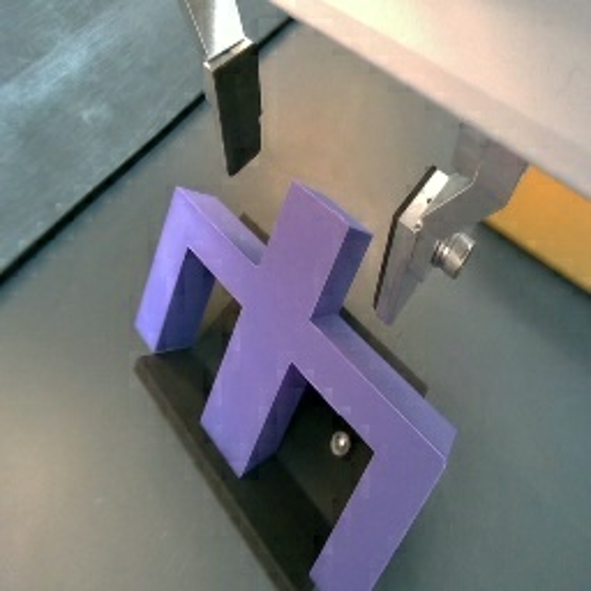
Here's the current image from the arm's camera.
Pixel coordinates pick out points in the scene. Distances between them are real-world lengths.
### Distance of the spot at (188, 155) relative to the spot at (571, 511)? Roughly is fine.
About 31 centimeters.

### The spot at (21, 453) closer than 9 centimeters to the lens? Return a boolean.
False

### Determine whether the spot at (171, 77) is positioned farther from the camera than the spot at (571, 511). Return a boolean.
True

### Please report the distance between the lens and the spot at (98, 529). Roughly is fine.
About 19 centimeters.

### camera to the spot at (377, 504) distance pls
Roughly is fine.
About 13 centimeters.

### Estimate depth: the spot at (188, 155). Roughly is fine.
About 30 centimeters.

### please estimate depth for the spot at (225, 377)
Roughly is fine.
About 17 centimeters.

